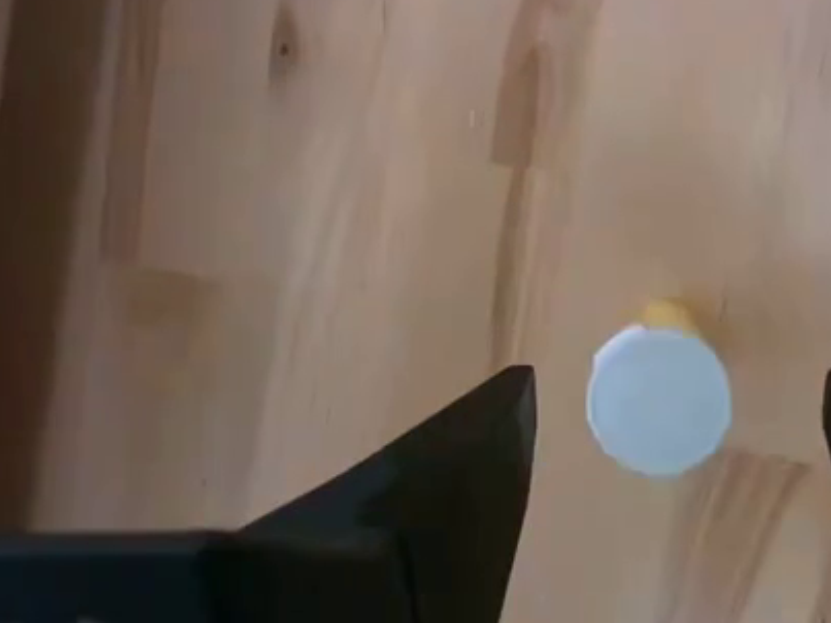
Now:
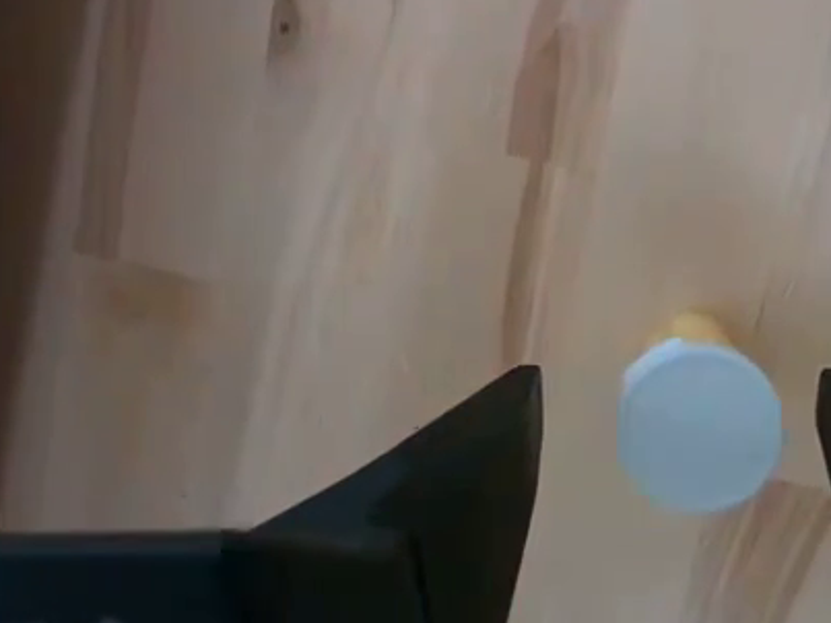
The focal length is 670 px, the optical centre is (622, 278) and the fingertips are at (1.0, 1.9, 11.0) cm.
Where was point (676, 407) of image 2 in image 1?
[635, 389]
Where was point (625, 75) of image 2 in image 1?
[598, 87]
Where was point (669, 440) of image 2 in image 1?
[631, 415]
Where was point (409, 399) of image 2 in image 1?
[409, 393]
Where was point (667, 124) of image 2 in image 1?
[638, 130]
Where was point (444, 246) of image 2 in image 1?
[437, 248]
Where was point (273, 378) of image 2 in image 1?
[283, 372]
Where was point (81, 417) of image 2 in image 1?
[108, 414]
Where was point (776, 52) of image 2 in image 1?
[735, 61]
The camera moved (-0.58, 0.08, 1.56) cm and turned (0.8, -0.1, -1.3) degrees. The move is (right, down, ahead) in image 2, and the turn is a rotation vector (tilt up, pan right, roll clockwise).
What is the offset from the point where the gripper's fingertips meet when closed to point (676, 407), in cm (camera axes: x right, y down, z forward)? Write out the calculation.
Match in image 1: (635, 389)
Lens distortion: small
Without the rotation = (635, 389) rotated by (-0.8, 0.1, 1.3) degrees = (634, 399)
Parallax in x = 634 - 676 = -42 px
Pixels from centre = 634 - 622 = 12 px
Depth = (focal length * move right - pixels from centre * move ahead) / parallax = (670 * (-0.58) - 12 * 1.56) / (-42) = (-388.6 - 18.72) / (-42) = -407.32 / (-42) = 9.7 cm
Right of the camera = (x - centre x) * depth / focal length = (676 - 622) * 9.7 / 670 = 0.8 cm
Down from the camera = (y - centre y) * depth / focal length = (407 - 278) * 9.7 / 670 = 1.9 cm
From the fingertips = (right, down, depth) - fingertips = (0.8, 1.9, 9.7) - (1.0, 1.9, 11.0) = (-0.2, 0.0, -1.3) cm
Between the fingers? yes
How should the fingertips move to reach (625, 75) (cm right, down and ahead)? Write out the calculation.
Match in image 1: (598, 87)
Lens distortion: small
Without the rotation = (598, 87) rotated by (-0.8, 0.1, 1.3) degrees = (603, 97)
Parallax in x = 603 - 625 = -22 px
Pixels from centre = 603 - 622 = -19 px
Depth = (focal length * move right - pixels from centre * move ahead) / parallax = (670 * (-0.58) - (-19) * 1.56) / (-22) = (-388.6 - (-29.64)) / (-22) = -358.96 / (-22) = 16.3 cm
Right of the camera = (x - centre x) * depth / focal length = (625 - 622) * 16.3 / 670 = 0.1 cm
Down from the camera = (y - centre y) * depth / focal length = (75 - 278) * 16.3 / 670 = -4.9 cm
From the fingertips = (right, down, depth) - fingertips = (0.1, -4.9, 16.3) - (1.0, 1.9, 11.0) = (-0.9, -6.8, 5.3) cm
Between the fingers? no
